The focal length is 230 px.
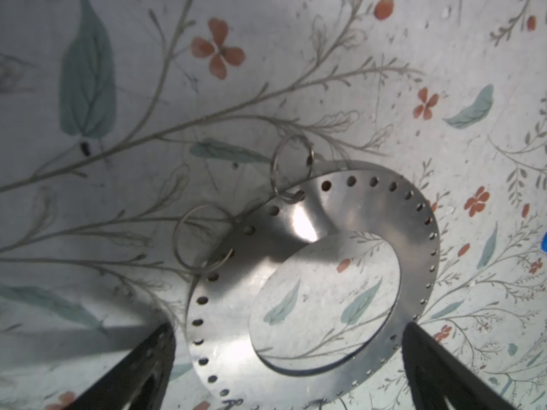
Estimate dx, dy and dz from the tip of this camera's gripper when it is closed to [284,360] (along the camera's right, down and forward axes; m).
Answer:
(0.001, 0.028, 0.030)

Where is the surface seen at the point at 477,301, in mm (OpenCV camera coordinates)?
(147, 65, 157)

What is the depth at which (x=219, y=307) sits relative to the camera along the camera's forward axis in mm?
102

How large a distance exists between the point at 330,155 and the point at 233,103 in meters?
0.041

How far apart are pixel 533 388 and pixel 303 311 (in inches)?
14.20

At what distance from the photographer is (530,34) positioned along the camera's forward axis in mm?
94

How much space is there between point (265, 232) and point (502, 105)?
0.411 feet

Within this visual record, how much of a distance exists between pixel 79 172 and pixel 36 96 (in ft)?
0.065

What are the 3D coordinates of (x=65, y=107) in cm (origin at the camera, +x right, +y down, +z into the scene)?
(-5.6, -2.5, 6.7)

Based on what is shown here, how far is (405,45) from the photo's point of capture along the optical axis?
0.082 meters

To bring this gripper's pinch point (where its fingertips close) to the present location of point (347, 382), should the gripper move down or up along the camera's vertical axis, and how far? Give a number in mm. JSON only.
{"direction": "down", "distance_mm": 56}

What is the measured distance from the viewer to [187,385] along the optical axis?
0.370ft

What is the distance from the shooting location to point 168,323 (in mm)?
97

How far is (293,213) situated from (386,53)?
0.214 feet

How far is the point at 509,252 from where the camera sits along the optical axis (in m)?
0.146

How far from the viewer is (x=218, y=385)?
117mm

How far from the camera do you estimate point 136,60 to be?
6.6 centimetres

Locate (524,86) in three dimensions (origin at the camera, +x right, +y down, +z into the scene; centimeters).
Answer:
(12.0, -5.3, 10.2)

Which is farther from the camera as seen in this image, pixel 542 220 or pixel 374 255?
pixel 542 220

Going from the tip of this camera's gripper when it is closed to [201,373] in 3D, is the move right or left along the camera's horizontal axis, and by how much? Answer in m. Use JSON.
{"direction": "left", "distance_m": 0.039}

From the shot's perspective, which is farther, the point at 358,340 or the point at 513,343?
the point at 513,343

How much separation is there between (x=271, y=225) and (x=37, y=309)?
84 mm

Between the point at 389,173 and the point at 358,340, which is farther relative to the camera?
the point at 358,340

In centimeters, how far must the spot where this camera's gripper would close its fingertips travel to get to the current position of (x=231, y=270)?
3.4

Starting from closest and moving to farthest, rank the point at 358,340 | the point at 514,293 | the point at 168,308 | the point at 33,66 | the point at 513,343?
the point at 33,66 → the point at 168,308 → the point at 358,340 → the point at 514,293 → the point at 513,343

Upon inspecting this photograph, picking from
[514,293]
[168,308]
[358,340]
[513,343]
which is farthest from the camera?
[513,343]

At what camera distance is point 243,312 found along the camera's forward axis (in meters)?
0.106
